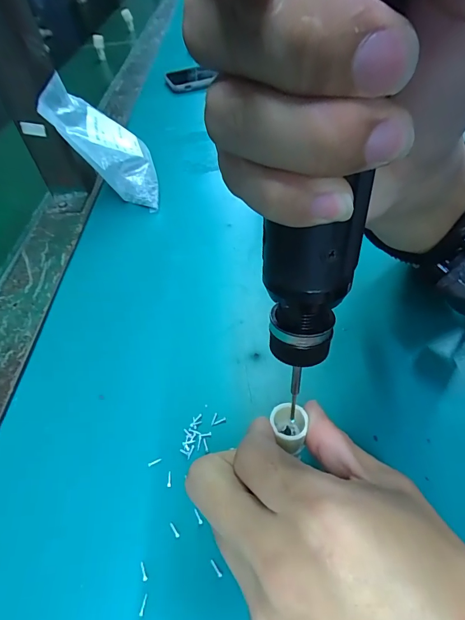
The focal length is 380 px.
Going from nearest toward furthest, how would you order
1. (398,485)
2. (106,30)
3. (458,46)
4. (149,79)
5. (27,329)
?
1. (458,46)
2. (398,485)
3. (27,329)
4. (149,79)
5. (106,30)

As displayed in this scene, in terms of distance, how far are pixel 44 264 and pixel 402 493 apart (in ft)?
1.02

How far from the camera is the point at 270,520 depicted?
0.12m

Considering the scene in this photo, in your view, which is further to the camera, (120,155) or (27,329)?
(120,155)

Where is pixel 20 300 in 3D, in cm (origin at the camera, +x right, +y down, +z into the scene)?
(-16.8, -0.7, 29.7)

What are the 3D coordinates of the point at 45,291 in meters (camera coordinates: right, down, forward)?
(-0.152, -0.015, 0.304)

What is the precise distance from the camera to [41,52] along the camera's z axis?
12.52 inches

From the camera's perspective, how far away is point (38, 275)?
1.039ft

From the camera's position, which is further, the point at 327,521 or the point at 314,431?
the point at 314,431

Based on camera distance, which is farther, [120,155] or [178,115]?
[178,115]

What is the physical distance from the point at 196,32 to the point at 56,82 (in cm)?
32.4

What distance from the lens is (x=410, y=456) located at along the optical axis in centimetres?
20.4

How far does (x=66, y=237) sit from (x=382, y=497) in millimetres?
332

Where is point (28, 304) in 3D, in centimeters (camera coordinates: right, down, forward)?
(-16.0, -0.5, 29.4)

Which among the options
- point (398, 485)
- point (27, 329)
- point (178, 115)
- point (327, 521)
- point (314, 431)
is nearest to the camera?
point (327, 521)

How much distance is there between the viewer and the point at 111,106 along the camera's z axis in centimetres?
56.9

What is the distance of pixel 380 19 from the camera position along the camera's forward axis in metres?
0.08

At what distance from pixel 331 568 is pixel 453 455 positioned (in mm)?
128

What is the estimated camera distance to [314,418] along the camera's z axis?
0.581ft

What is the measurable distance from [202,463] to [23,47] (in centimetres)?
34.5

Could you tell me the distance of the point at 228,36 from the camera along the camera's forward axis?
82 millimetres

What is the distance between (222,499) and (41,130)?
0.36 metres

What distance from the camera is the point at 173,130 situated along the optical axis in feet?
1.64
